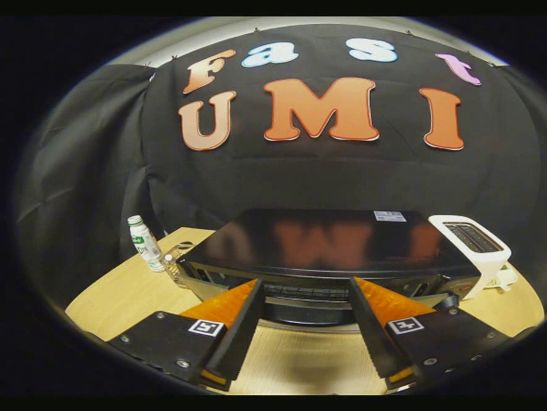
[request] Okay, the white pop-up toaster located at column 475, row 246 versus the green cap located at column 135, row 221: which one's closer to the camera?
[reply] the white pop-up toaster
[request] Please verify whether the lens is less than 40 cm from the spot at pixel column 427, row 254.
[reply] yep
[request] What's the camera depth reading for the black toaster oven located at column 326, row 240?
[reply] 24.6 cm
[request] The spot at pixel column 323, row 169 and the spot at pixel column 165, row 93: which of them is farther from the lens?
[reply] the spot at pixel column 165, row 93
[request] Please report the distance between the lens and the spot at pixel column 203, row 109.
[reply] 73.3 cm
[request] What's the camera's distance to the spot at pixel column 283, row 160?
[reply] 68.8 cm
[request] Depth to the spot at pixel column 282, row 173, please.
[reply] 70.6 cm
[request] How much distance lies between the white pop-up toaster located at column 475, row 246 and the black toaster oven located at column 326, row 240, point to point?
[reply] 29.2 cm
